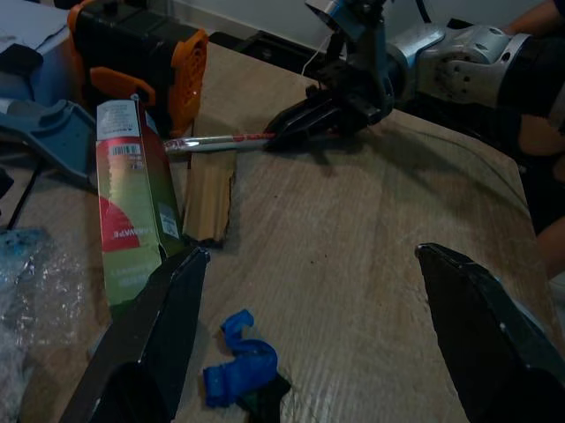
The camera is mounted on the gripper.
Q1. depth from camera for the surface at (313, 350)
Answer in cm. No need to be exact.
A1. The depth is 21 centimeters.

Q2. depth from camera for the surface at (124, 241)
Answer in cm. No need to be exact.
A2. The depth is 19 centimeters.

Q3. depth from camera for the surface at (220, 340)
Answer in cm. No need to be exact.
A3. The depth is 20 centimeters.

